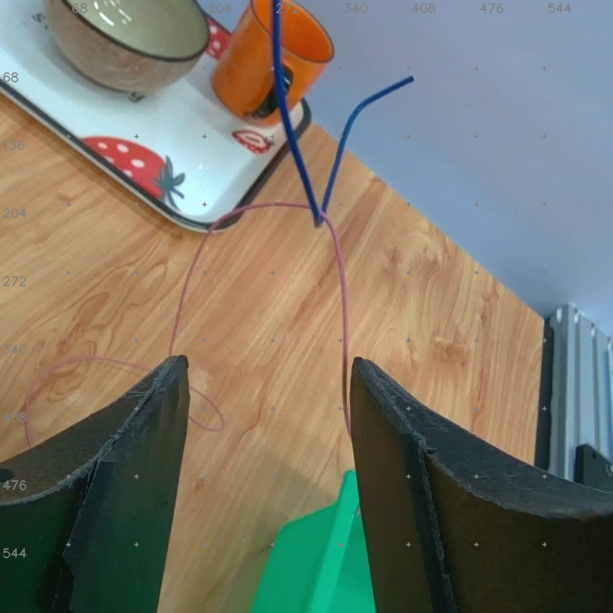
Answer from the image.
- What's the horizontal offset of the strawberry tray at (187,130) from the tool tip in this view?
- left 75mm
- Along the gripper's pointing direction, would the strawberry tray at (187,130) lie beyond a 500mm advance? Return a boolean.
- false
